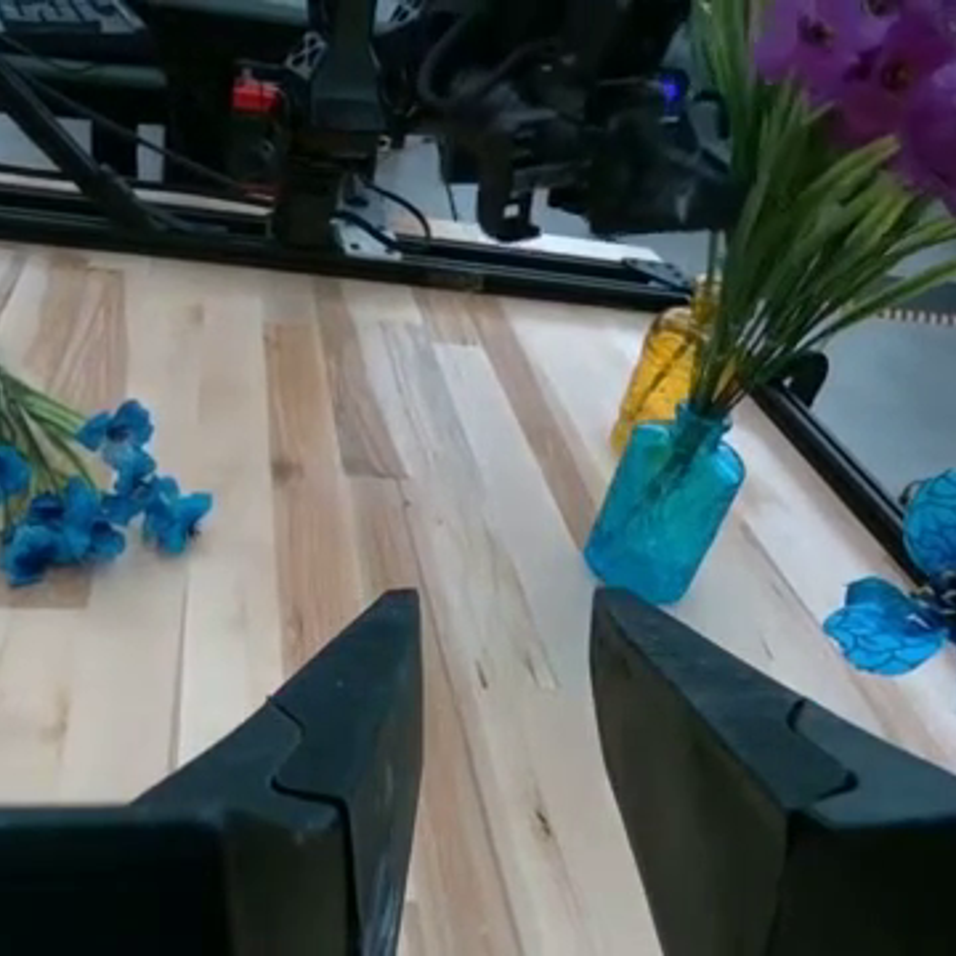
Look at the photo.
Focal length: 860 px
**How far are the tips of the gripper jaws from the teal vase @ [662, 519]? (in m) Leave out the unit.**
0.364

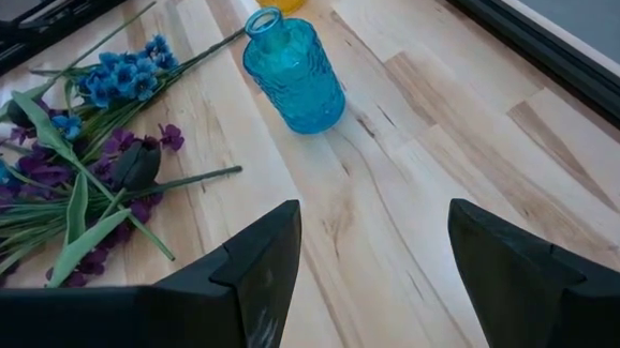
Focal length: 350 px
**How far are the tips of the gripper jaws from the blue vase? (in m) Leave out the unit.**
0.189

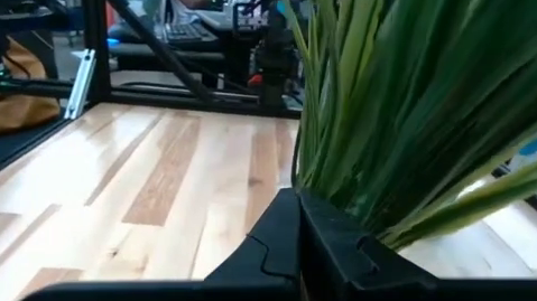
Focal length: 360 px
**How far are the tips of the gripper jaws from the long green stems @ [427, 97]? (in m) Leave out the unit.**
0.047

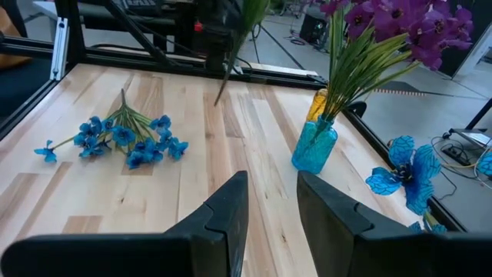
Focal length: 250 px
**How far are the tips of the gripper jaws from the teal vase @ [315, 146]? (in m) Leave out the unit.**
0.362

